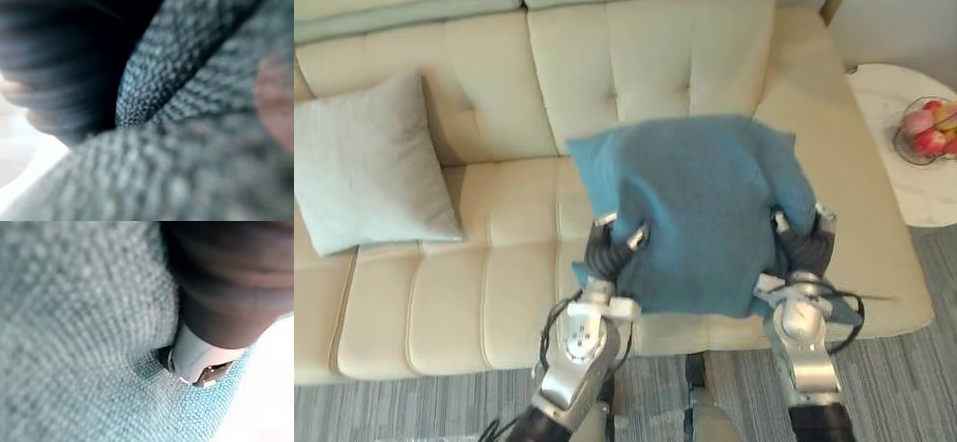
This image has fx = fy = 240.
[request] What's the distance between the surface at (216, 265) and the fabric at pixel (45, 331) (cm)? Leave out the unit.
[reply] 4.6
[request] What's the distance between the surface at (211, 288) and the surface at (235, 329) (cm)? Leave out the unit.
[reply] 1.5
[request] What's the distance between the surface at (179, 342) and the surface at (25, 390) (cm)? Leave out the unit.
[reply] 4.9
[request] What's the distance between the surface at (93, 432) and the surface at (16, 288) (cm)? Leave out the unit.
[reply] 5.9
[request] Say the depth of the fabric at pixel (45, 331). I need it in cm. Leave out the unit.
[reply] 6.1
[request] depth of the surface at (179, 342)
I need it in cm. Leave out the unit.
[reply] 7.9
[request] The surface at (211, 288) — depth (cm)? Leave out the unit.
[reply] 6.6
